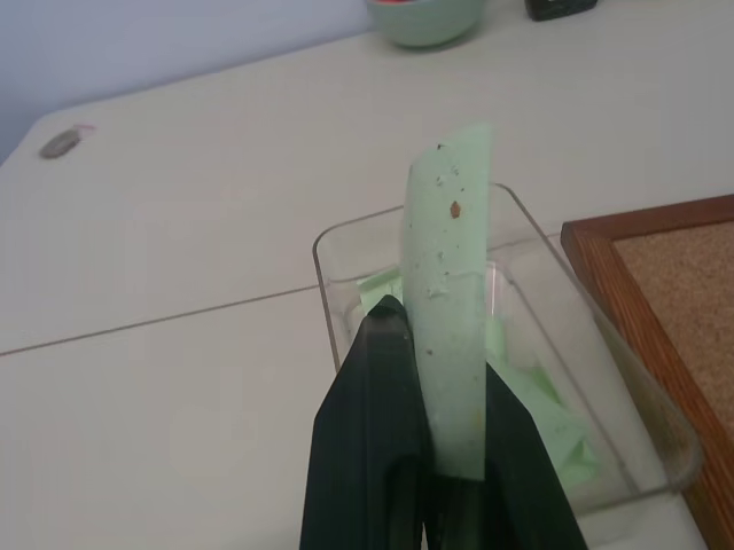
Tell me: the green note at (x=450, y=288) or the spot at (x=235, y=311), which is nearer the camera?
green note at (x=450, y=288)
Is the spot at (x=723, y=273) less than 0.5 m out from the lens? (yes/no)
Yes
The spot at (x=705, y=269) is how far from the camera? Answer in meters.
0.221
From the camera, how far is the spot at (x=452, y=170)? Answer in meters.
0.074
